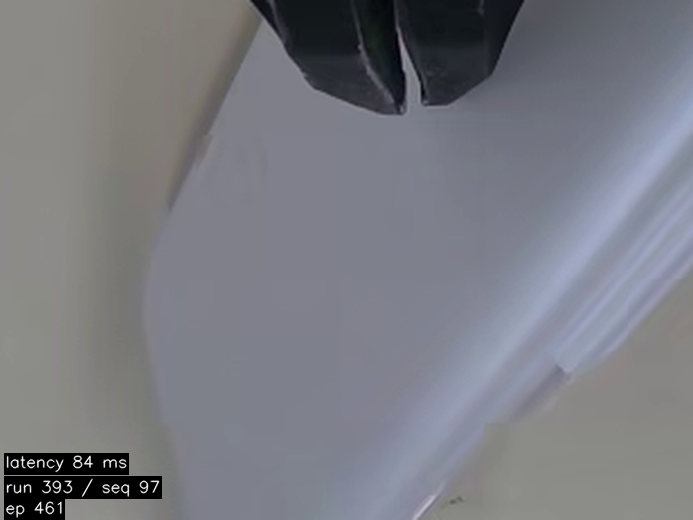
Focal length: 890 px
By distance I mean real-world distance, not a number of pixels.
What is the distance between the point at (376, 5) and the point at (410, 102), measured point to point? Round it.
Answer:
0.03 m.
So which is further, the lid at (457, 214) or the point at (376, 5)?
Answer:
The lid at (457, 214).
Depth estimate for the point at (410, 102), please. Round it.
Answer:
0.10 m.
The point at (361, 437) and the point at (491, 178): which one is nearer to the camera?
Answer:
The point at (491, 178).
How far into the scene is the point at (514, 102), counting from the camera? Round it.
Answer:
0.09 m.
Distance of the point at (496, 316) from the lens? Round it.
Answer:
0.09 m.
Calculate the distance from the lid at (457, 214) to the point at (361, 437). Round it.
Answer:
0.03 m.
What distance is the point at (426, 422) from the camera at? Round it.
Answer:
0.11 m.
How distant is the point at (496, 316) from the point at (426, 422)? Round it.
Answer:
0.02 m.
